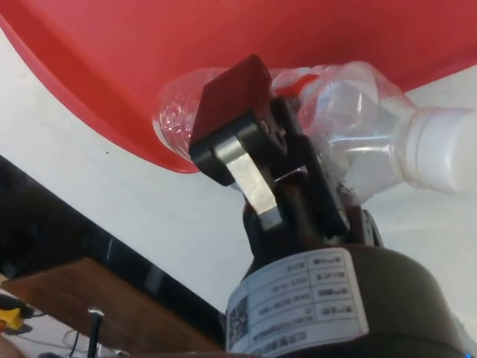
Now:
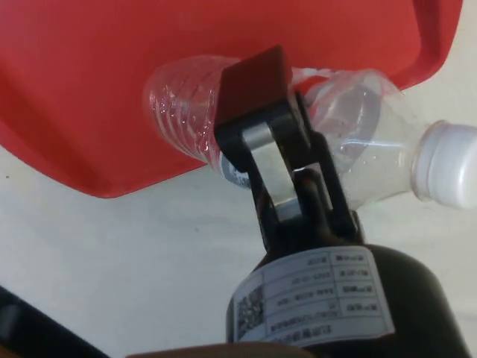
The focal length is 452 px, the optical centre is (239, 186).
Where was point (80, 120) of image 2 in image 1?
[154, 105]
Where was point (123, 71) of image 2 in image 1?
[182, 58]
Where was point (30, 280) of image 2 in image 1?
[141, 241]
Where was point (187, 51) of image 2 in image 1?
[236, 36]
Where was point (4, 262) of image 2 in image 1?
[117, 224]
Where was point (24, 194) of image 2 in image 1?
[122, 169]
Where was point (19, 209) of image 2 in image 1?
[121, 181]
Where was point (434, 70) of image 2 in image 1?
out of view
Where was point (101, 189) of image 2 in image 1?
[179, 167]
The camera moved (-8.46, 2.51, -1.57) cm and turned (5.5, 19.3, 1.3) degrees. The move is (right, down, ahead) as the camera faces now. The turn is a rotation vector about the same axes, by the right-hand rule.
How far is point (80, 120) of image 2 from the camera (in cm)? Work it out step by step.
Same point in image 1: (154, 105)
Lens distortion: small
Without the rotation = (154, 105) rotated by (-5.5, -19.3, -1.3) degrees = (-21, 146)
Parallax in x = -21 - 80 = -101 px
Pixels from centre = -21 - 239 = -260 px
Depth = (focal length * move right - pixels from centre * move ahead) / parallax = (452 * (-8.46) - (-260) * (-1.57)) / (-101) = (-3823.92 - 408.2) / (-101) = -4232.12 / (-101) = 41.9 cm
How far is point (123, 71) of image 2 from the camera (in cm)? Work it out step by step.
Same point in image 1: (182, 58)
Lens distortion: small
Without the rotation = (182, 58) rotated by (-5.5, -19.3, -1.3) degrees = (14, 96)
Parallax in x = 14 - 123 = -109 px
Pixels from centre = 14 - 239 = -225 px
Depth = (focal length * move right - pixels from centre * move ahead) / parallax = (452 * (-8.46) - (-225) * (-1.57)) / (-109) = (-3823.92 - 353.25) / (-109) = -4177.17 / (-109) = 38.3 cm
